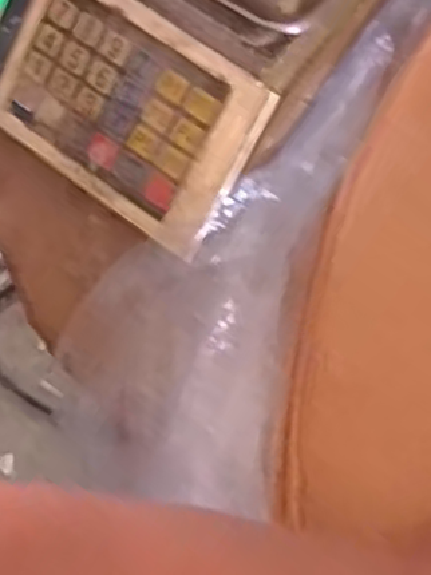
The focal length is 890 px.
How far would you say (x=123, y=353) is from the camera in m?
0.448

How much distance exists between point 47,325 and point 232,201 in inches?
6.03

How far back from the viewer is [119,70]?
1.368 ft

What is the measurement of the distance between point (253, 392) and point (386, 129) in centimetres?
15.5

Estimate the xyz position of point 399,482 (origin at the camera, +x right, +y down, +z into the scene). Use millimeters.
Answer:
(86, 89, 433)

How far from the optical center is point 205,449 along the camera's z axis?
42.2cm

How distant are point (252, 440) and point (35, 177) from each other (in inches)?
7.83

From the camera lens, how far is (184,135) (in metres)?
0.413

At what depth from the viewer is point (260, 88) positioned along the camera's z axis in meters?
0.390

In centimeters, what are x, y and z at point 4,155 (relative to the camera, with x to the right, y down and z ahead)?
(-12.3, -7.8, 51.1)

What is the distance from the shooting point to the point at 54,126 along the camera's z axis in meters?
0.441

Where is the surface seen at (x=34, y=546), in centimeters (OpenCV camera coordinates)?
(-6.3, 8.8, 32.3)

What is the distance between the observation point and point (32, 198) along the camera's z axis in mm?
510

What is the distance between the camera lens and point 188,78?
0.402m

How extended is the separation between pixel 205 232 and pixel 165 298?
0.129 ft

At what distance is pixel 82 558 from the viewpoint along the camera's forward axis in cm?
33.3
